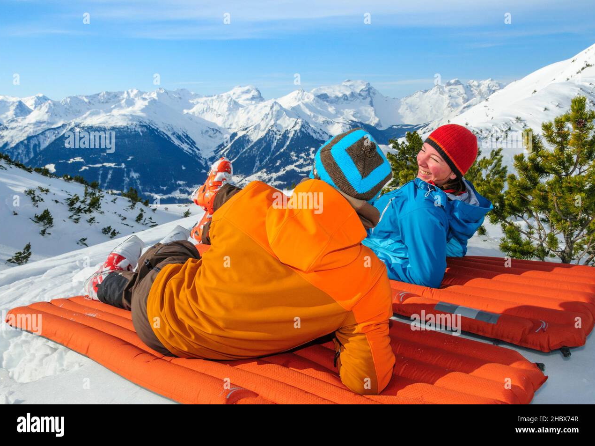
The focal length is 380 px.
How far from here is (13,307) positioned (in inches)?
202

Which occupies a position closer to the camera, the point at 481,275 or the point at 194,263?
the point at 194,263

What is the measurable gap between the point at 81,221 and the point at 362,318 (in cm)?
1797

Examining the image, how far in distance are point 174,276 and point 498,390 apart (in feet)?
7.55

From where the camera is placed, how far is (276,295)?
225 cm

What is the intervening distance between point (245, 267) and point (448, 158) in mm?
2851

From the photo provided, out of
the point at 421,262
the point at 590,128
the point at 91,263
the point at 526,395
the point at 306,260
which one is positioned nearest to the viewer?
the point at 306,260

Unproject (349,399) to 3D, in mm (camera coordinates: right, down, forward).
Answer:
(324, 1102, 2377)

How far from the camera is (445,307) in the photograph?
3.73 meters

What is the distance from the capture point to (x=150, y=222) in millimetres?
21286

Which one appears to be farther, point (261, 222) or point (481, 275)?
point (481, 275)

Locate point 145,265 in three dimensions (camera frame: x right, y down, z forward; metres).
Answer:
(-1.32, 0.37, 3.31)

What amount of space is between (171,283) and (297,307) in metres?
1.00

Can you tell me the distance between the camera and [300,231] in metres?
2.03

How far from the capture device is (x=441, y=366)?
2.85 metres

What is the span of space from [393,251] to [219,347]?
2565 mm

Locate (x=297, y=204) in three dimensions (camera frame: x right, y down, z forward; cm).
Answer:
(0, -10, 211)

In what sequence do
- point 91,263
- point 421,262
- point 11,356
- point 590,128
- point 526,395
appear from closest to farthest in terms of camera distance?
point 526,395 < point 11,356 < point 421,262 < point 590,128 < point 91,263

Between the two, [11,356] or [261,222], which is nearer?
[261,222]

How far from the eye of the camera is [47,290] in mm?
5611

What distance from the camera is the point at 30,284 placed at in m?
5.96

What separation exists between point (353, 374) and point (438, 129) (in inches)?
115

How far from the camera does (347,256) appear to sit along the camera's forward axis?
2.15 m
